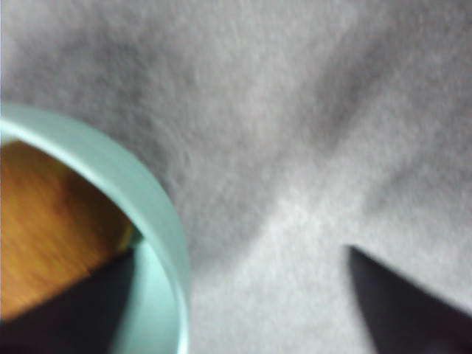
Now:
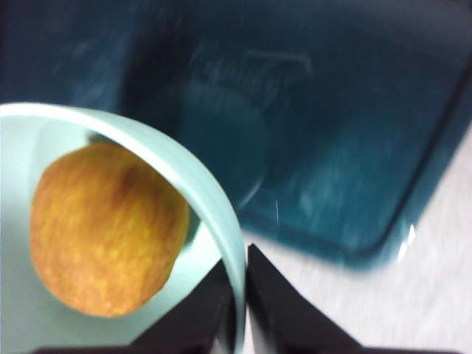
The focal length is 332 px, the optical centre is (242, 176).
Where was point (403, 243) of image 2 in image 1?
out of view
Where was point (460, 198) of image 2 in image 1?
out of view
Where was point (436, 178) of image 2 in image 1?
out of view
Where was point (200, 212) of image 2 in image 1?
moved
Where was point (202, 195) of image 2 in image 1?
moved
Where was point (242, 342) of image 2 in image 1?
moved
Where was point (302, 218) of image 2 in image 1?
out of view
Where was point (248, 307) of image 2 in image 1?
on the gripper
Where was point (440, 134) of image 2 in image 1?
out of view
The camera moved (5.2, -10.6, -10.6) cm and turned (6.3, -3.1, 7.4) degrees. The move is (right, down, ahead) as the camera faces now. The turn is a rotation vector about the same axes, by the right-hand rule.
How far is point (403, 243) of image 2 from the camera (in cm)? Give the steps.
Same point in image 1: out of view, so can't triangulate
Estimated depth: about 20.1 cm
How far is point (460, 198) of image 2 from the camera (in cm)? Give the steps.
Same point in image 1: out of view, so can't triangulate
Estimated depth: about 19.1 cm
